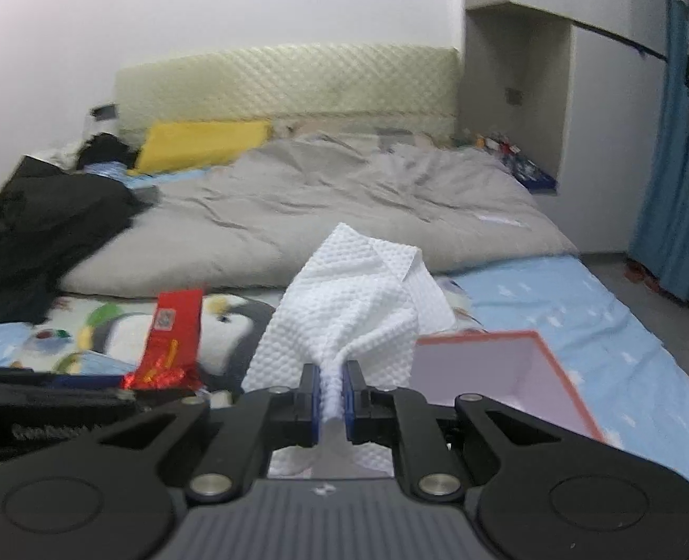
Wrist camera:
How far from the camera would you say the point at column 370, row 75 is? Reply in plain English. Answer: It's 1.747 meters away.
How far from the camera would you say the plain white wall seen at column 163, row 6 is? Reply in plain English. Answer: It's 1.499 meters away.
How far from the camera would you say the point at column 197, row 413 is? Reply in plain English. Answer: It's 0.080 meters away.
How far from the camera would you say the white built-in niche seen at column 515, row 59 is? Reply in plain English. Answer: It's 1.742 meters away.
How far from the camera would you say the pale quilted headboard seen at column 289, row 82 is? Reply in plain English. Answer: It's 1.745 meters away.
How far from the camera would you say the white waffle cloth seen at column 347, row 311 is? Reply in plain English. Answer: It's 0.164 meters away.
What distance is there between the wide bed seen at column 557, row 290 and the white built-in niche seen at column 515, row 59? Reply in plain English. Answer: roughly 1.648 meters
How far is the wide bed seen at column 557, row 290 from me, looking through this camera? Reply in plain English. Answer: About 0.752 meters from the camera.
